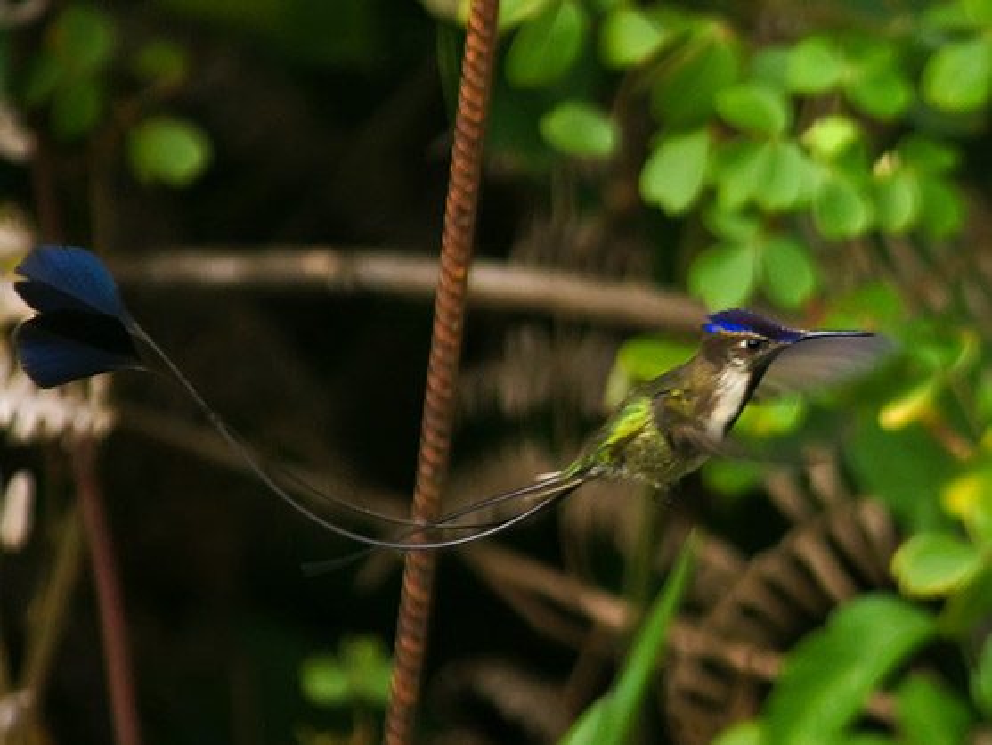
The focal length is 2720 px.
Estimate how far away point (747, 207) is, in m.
0.602
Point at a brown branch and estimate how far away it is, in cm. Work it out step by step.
Location: (410, 284)
Endpoints: (116, 257), (704, 311)
Apparent span = √((704 − 116)² + (311 − 257)²) = 590 px
Actual span ≈ 14.5 cm
Depth = focal length × actual span / apparent span = 2720 × 14.5 / 590 = 66.8 cm
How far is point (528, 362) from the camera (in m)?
0.744
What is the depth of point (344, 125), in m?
0.837
